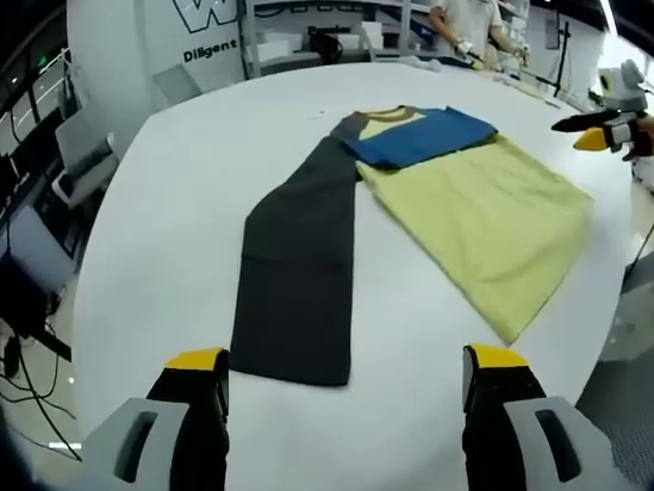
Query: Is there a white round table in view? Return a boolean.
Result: true
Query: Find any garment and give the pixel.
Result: x=438, y=197
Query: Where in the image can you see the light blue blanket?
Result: The camera can't see the light blue blanket from here.
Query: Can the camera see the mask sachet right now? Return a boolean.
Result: false
